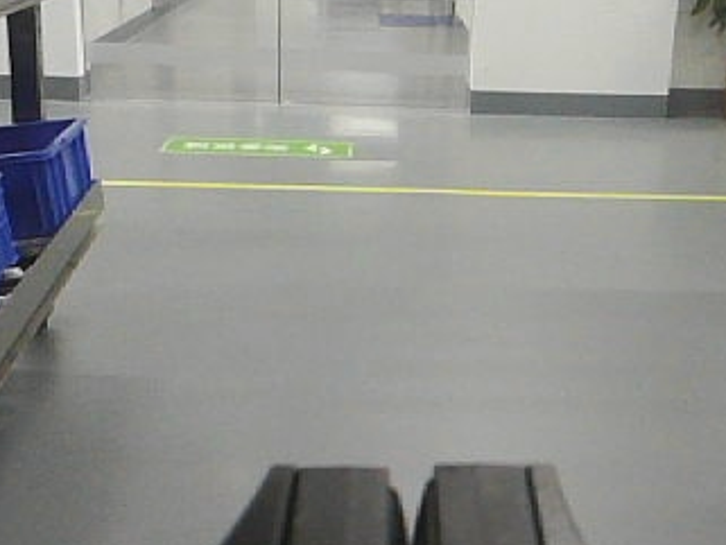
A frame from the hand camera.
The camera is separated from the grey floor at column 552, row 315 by 2.79 metres.
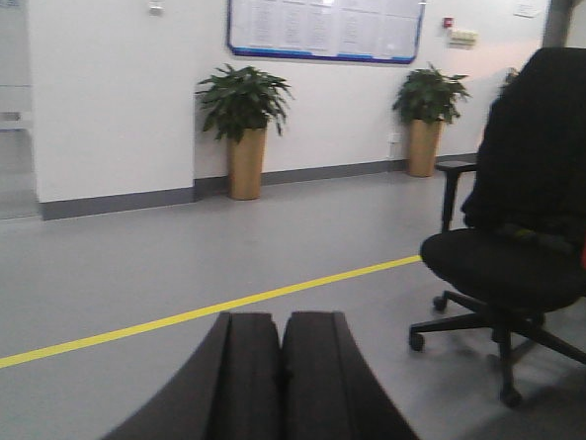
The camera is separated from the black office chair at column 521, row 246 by 1.76 metres.
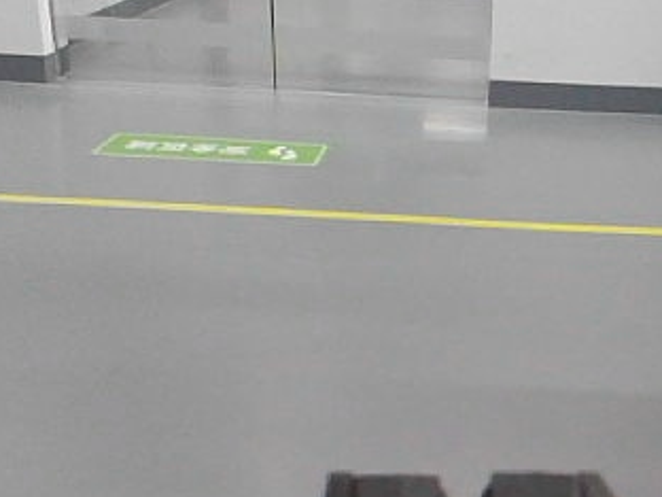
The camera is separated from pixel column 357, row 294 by 2.51 metres.
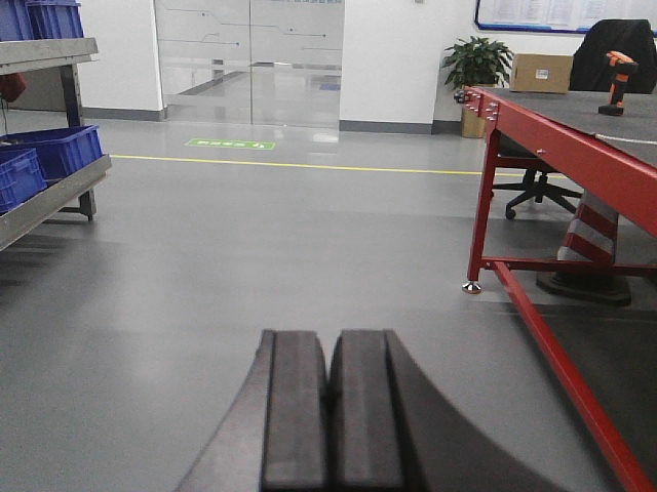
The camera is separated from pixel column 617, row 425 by 1.43 metres.
